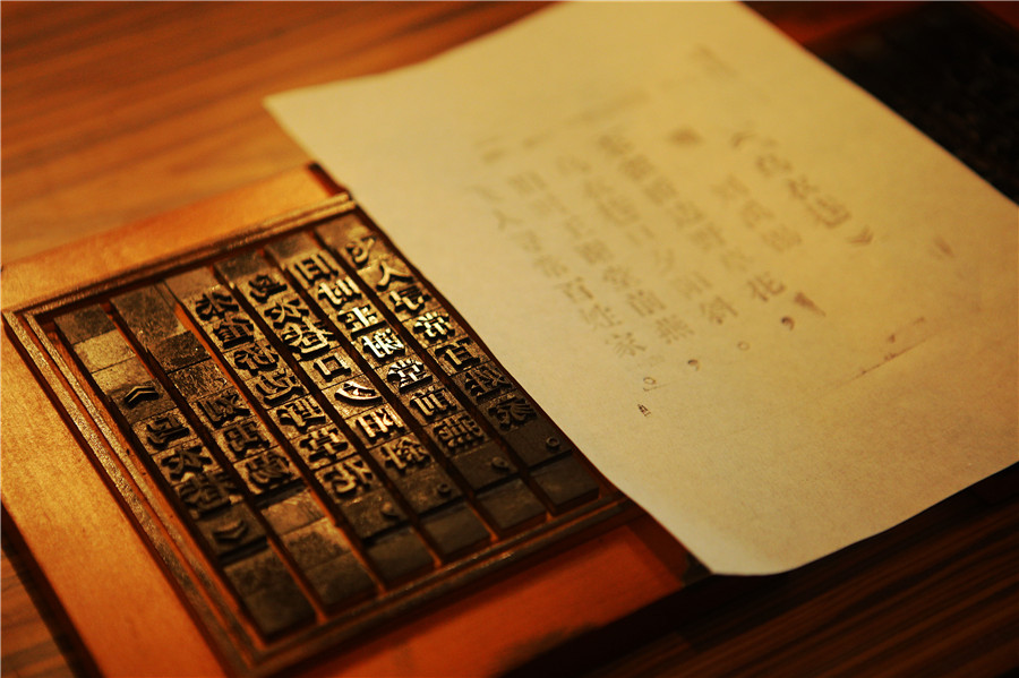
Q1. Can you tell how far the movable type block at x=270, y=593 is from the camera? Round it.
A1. 30 cm

